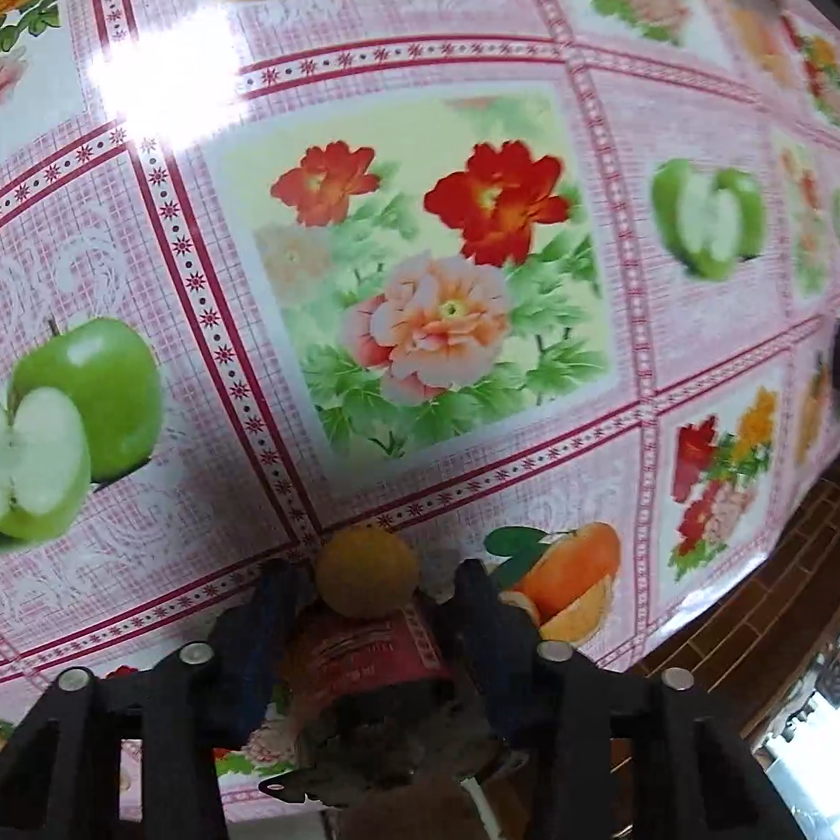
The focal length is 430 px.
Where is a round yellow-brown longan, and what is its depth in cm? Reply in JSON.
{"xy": [367, 571], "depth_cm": 10.9}
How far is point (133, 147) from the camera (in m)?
0.069
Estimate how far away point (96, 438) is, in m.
0.094
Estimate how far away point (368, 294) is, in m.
0.098
